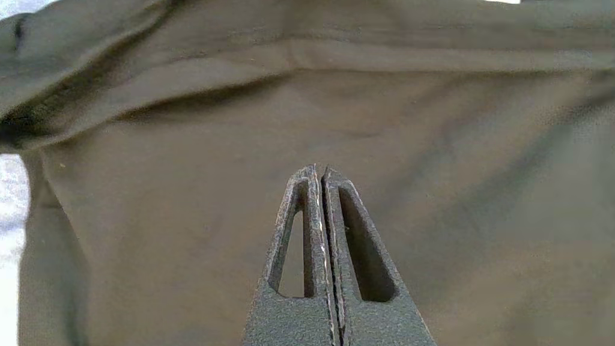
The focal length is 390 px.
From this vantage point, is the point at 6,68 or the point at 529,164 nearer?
the point at 6,68

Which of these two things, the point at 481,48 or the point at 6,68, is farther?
the point at 481,48

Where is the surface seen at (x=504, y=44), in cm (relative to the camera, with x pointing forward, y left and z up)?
(20.3, -9.8, 6.3)

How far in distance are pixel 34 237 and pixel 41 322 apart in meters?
0.045

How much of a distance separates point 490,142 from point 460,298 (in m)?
0.081

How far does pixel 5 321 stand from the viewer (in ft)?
0.684

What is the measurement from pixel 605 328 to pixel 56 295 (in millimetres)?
285

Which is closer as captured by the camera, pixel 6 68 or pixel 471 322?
pixel 6 68

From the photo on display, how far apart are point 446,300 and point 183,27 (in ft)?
0.605

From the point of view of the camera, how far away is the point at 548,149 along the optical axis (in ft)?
0.686

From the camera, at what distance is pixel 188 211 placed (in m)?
0.192

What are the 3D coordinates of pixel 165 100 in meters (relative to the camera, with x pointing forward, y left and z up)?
(0.185, 0.067, 0.035)

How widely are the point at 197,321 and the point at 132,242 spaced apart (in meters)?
0.051

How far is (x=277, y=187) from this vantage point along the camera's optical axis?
20.0cm

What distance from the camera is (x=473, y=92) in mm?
210

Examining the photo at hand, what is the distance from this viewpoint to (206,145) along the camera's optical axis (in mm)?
194

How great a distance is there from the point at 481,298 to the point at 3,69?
25.2 centimetres

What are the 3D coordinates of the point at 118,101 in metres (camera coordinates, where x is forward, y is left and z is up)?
(0.180, 0.088, 0.033)

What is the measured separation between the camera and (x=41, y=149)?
192mm

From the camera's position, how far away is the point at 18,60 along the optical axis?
0.572ft

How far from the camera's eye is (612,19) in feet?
0.677
